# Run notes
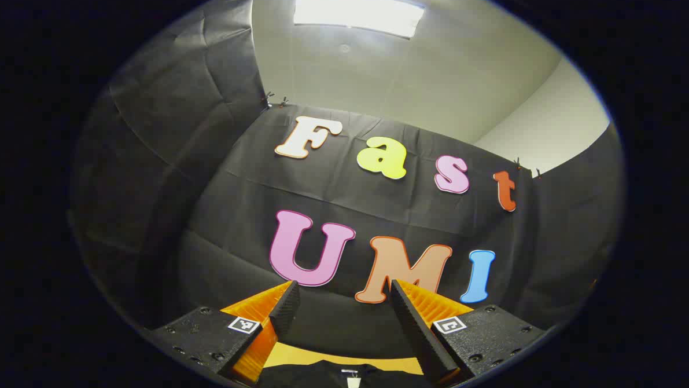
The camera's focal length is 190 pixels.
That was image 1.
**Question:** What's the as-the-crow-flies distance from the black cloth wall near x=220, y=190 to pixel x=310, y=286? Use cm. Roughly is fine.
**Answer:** 59 centimetres

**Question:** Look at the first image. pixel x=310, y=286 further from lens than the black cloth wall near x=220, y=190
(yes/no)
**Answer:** no

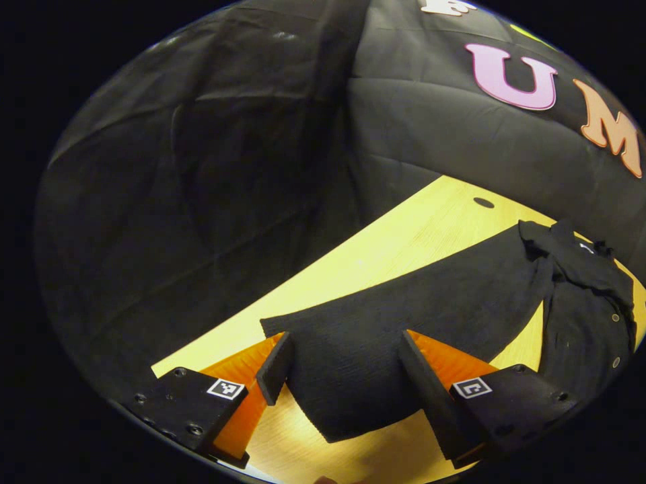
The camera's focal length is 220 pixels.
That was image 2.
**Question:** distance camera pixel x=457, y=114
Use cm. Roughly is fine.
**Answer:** 43 centimetres

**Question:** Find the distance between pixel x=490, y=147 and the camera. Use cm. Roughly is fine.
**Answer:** 42 centimetres

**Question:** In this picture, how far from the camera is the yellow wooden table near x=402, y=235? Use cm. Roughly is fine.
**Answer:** 31 centimetres

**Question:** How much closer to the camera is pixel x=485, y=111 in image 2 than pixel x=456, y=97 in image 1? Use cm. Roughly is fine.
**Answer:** 94 centimetres

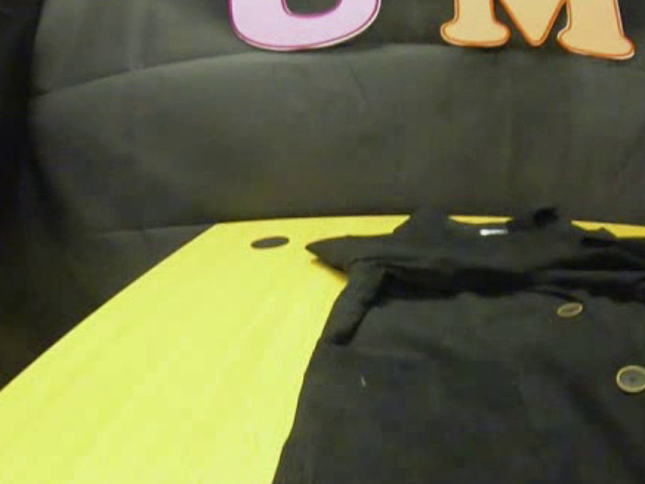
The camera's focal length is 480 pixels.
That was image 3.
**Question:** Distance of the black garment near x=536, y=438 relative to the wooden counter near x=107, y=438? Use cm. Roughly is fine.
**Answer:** 27 centimetres

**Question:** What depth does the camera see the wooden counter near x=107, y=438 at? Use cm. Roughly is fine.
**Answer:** 27 centimetres

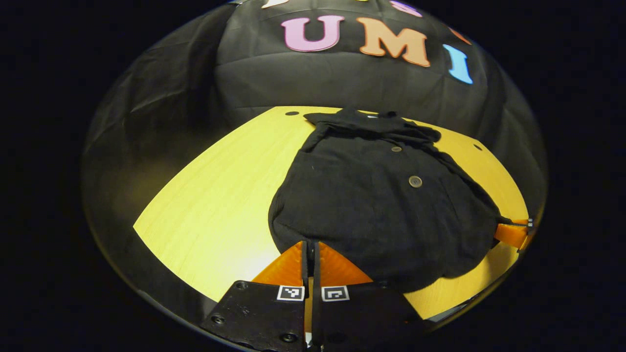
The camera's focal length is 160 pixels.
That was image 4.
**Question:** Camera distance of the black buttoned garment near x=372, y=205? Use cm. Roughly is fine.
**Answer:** 21 centimetres

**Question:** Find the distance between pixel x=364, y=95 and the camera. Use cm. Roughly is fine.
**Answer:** 58 centimetres

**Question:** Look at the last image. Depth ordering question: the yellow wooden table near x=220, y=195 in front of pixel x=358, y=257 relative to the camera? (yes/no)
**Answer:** no

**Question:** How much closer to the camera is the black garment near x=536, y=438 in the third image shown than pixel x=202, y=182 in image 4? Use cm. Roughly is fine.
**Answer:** 4 centimetres

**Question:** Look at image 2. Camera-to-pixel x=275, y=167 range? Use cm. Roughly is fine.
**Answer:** 48 centimetres

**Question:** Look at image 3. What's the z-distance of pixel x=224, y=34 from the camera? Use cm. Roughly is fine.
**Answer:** 77 centimetres

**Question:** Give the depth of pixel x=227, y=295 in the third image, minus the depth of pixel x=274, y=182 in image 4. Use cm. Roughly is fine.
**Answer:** 23 centimetres

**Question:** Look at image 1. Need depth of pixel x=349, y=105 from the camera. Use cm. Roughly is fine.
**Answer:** 170 centimetres

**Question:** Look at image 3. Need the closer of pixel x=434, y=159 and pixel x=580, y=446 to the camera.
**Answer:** pixel x=580, y=446

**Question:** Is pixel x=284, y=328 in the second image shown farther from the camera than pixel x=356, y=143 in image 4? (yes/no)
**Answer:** no

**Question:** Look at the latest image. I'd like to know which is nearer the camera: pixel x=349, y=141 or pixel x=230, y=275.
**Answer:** pixel x=230, y=275

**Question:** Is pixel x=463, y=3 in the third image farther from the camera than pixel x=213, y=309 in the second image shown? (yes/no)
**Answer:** yes

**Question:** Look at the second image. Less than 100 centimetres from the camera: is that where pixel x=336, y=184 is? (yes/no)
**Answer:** yes

